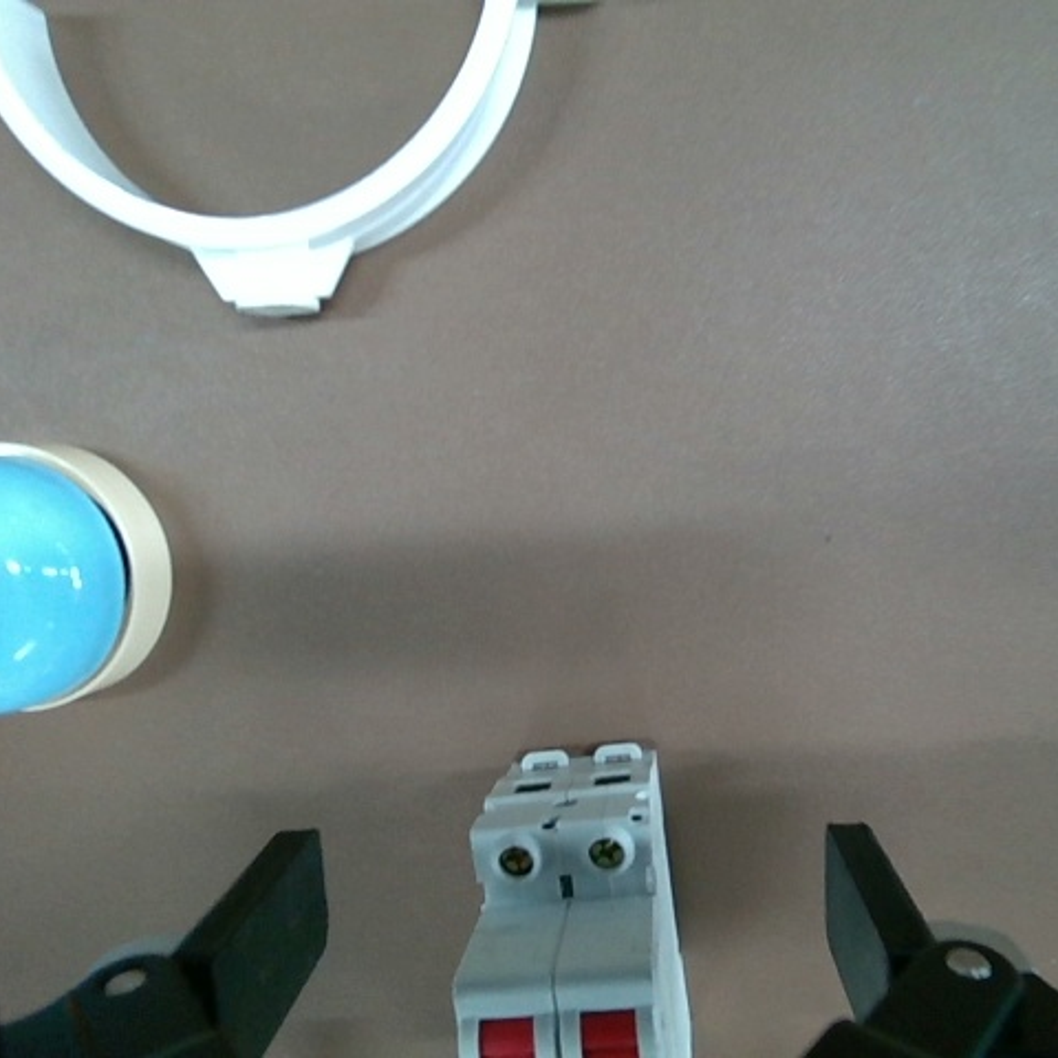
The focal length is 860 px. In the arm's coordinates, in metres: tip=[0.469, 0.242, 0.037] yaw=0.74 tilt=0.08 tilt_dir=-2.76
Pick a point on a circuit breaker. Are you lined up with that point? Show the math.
Circuit breaker: pixel (571, 937)
Spot straight below the gripper: (575, 842)
Gap right in the picture ≈ 0.001 m
Gap up in the picture ≈ -0.013 m
Picture right, in the arm's axes = (cos(yaw), sin(yaw)) = (cos(0.74), sin(0.74)) = (0.738, 0.674)
Picture up, in the arm's axes = (-sin(yaw), cos(yaw)) = (-0.674, 0.738)
Move = gap right · picture right + gap up · picture up = 0.001 · (0.738, 0.674) + (-0.013) · (-0.674, 0.738) = (0.010, -0.009) m
New position = tip + move = (0.469, 0.242) + (0.010, -0.009) = (0.479, 0.233) m
Length of the move = √(0.010² + (-0.009)²) = 0.013 m
Lined up (within 0.02 m)? 0.013 < 0.02, so yes
